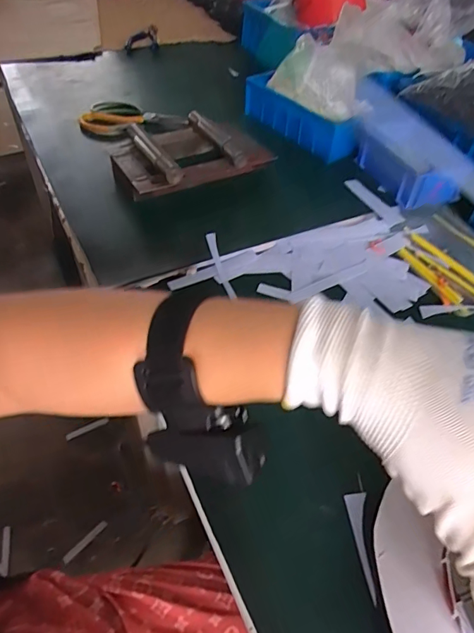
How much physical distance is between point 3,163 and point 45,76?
113.8cm

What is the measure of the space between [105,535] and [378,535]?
0.887m

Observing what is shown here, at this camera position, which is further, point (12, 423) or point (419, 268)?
point (12, 423)

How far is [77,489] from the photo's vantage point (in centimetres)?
113.2

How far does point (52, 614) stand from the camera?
43.3cm

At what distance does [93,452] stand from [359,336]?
1.097 meters

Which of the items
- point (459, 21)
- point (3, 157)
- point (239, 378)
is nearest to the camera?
point (239, 378)

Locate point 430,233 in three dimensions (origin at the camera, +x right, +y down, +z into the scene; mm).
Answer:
(244, -105, 574)

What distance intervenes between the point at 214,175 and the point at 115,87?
391 millimetres

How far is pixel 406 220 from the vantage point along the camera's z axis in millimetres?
585

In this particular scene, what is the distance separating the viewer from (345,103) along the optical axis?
687 millimetres

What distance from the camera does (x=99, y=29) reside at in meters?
1.114

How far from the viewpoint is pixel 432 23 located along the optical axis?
30.81 inches

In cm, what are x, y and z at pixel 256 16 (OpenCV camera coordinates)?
(3.8, -57.1, 86.7)

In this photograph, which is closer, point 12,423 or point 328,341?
point 328,341

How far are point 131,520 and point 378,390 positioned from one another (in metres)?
1.021

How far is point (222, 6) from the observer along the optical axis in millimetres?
1111

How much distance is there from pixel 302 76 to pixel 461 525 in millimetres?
662

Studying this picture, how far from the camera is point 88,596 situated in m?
0.456

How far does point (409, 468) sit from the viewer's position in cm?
18.2

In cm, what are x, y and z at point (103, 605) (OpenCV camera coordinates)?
(-13.5, 29.4, 46.3)

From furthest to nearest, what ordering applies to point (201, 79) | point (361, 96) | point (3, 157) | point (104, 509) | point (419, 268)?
point (3, 157) > point (104, 509) > point (201, 79) > point (361, 96) > point (419, 268)

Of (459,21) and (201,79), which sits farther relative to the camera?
(201,79)
